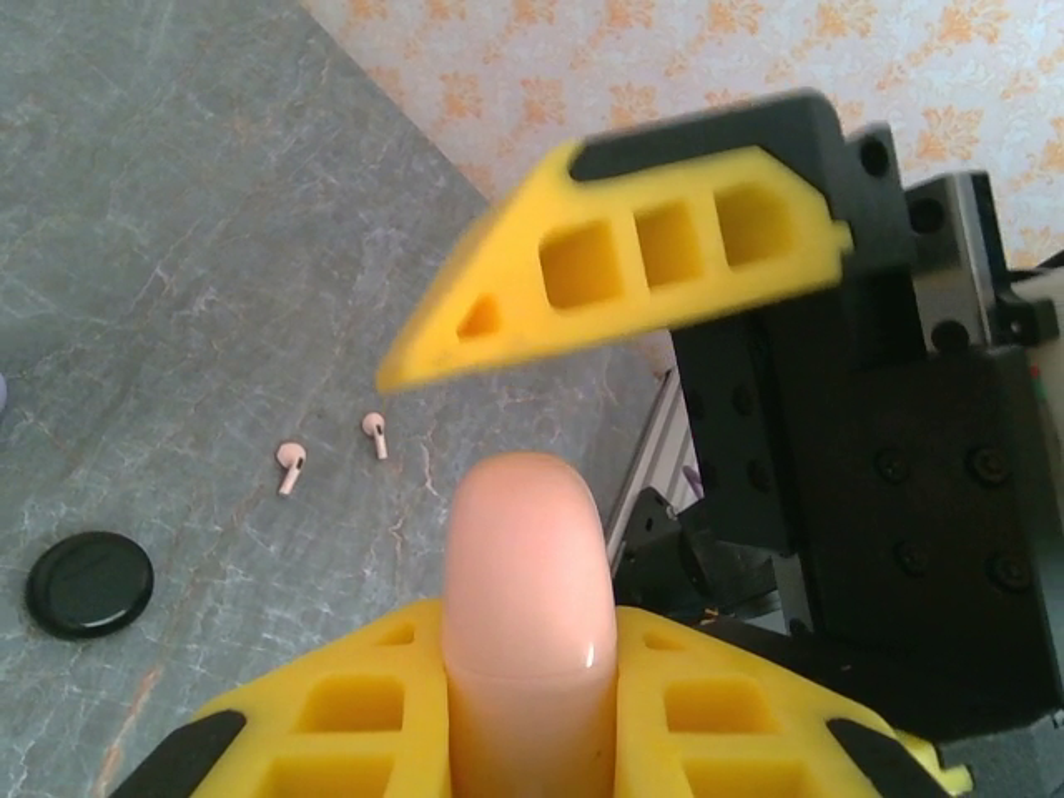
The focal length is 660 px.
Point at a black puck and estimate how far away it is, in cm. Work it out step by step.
Pixel: (90, 586)
Opposite edges: (89, 532), (89, 637)
Apparent size = 637 - 532 = 105 px
Real size ≈ 4.7 cm
Distance from the camera = focal length * real size / apparent size = 660 * 4.7 / 105 = 29.5 cm
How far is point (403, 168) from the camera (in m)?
0.626
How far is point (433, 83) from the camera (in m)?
0.704
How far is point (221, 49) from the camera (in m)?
0.548
